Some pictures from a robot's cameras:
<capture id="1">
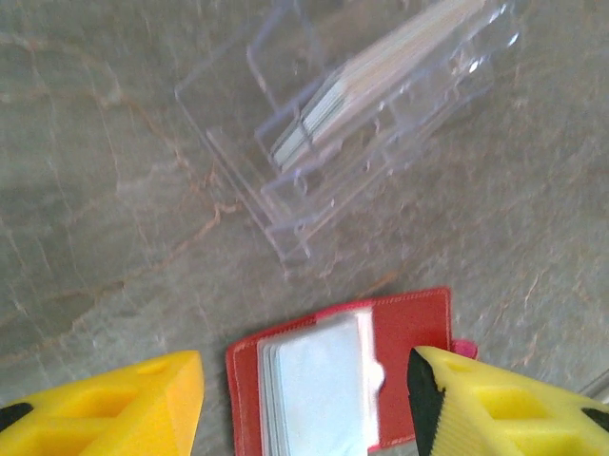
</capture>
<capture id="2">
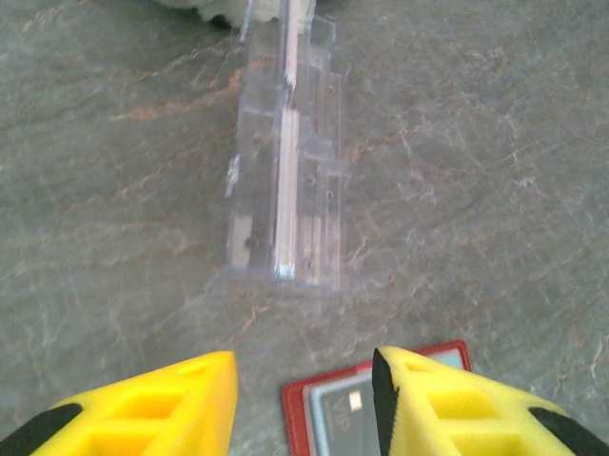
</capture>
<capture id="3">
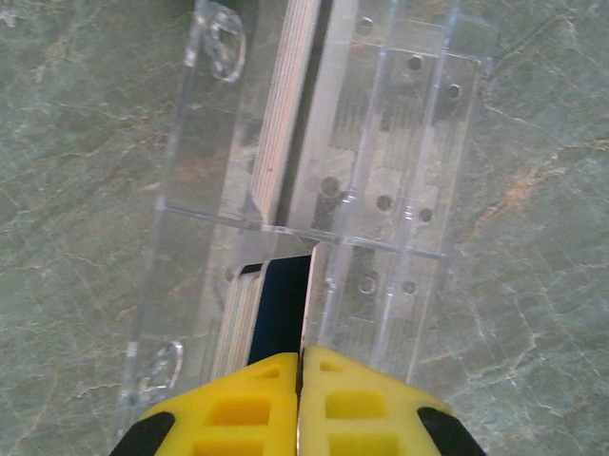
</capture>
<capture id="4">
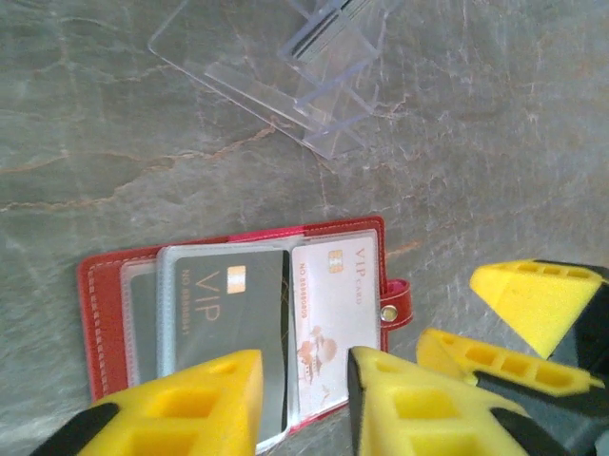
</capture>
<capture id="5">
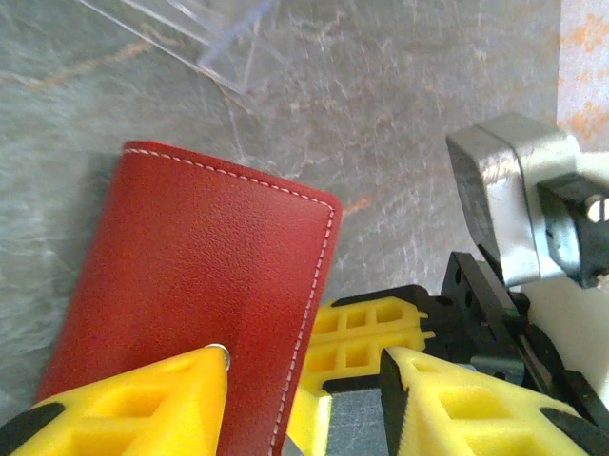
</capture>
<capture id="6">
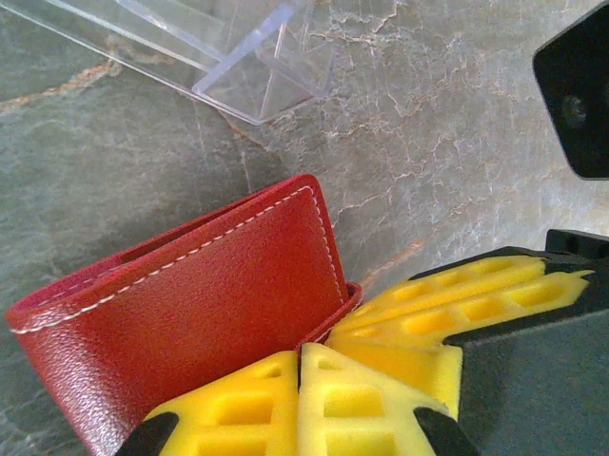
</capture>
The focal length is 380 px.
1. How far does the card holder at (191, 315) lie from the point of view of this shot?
Approx. 7.8 centimeters
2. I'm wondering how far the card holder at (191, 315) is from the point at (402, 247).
Approx. 10.4 centimeters
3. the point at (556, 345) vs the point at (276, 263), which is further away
The point at (276, 263)
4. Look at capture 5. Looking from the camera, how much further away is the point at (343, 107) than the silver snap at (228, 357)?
Approx. 9.8 centimeters
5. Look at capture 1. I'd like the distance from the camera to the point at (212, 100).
Approx. 18.1 centimeters
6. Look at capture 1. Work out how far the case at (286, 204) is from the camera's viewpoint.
Approx. 20.8 centimeters
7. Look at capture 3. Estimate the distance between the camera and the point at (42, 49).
Approx. 19.3 centimeters
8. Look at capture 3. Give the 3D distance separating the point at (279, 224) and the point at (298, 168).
Approx. 3.0 centimeters
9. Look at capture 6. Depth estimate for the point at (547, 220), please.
Approx. 28.5 centimeters
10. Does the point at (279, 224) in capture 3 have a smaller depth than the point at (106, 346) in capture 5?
No
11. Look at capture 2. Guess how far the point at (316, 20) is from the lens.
Approx. 34.4 centimeters
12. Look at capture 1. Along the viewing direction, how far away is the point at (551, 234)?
Approx. 39.8 centimeters
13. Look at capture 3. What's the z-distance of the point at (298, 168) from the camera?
Approx. 18.7 centimeters
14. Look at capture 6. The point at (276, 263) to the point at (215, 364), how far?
Approx. 2.7 centimeters
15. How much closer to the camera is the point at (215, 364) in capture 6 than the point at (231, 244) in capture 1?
10.8 centimeters
